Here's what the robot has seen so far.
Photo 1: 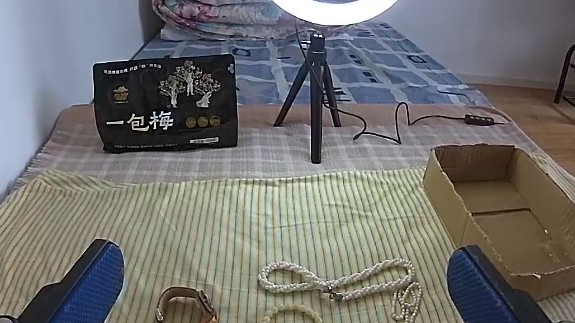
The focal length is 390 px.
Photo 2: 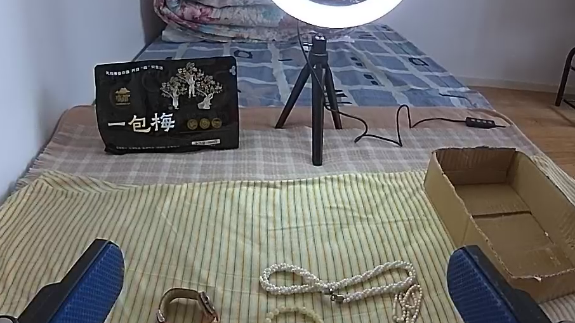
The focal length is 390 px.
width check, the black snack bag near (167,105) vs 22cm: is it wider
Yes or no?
no
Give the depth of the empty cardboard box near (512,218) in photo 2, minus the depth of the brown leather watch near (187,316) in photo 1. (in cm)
13cm
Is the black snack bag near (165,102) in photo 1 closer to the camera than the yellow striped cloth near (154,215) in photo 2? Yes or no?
no
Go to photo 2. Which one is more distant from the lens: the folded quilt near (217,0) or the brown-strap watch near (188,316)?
the folded quilt
